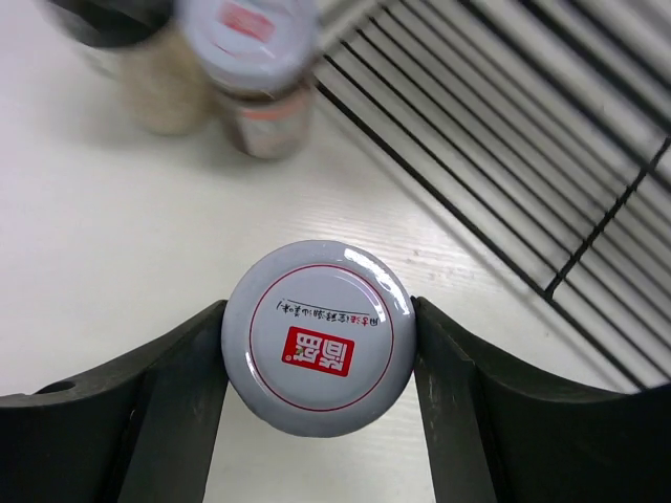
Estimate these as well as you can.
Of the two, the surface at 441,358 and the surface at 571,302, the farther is the surface at 571,302.
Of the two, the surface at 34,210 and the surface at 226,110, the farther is the surface at 34,210.
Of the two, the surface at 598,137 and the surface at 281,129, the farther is the surface at 598,137.
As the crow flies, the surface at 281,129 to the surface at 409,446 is 20 centimetres.
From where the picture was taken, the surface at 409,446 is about 25 centimetres away.
